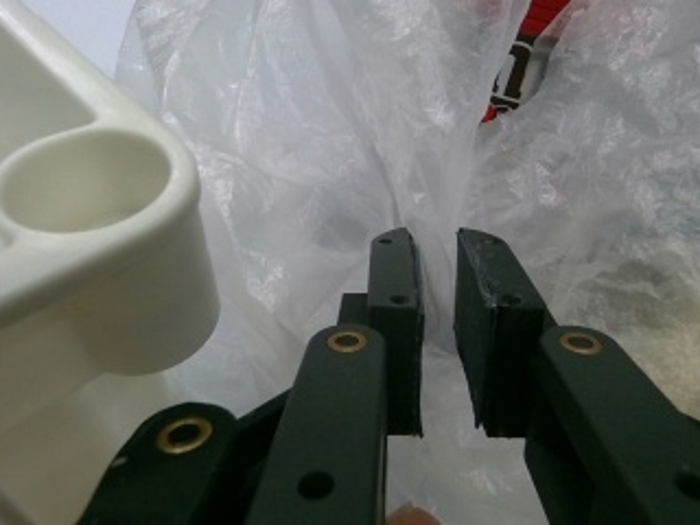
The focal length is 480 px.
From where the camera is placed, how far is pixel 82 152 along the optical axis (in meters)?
0.054

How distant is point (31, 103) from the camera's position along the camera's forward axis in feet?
0.262

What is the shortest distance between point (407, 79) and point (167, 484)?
0.106m

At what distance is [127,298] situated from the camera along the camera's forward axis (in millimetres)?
51

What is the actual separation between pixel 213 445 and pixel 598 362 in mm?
52

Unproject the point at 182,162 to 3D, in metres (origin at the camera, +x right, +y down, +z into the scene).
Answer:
(-0.018, -0.011, 0.053)

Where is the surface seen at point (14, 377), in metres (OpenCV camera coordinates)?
(-0.031, 0.011, 0.046)

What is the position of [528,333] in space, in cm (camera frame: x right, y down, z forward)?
(2.8, 1.1, 7.1)

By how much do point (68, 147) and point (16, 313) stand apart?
0.067 ft

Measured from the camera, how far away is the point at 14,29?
0.068 m

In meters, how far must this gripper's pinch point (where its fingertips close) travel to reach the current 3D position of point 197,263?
0.066

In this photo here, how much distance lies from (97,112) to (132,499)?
0.043 meters

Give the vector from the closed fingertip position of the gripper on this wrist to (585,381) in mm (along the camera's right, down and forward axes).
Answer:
(12, 8, -52)

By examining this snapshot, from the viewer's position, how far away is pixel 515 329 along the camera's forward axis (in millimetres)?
71

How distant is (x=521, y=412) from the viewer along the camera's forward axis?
76mm

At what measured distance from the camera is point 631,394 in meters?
0.057

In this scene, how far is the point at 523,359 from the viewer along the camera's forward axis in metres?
0.072

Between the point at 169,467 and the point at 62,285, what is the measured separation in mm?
25

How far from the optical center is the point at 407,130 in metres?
0.121
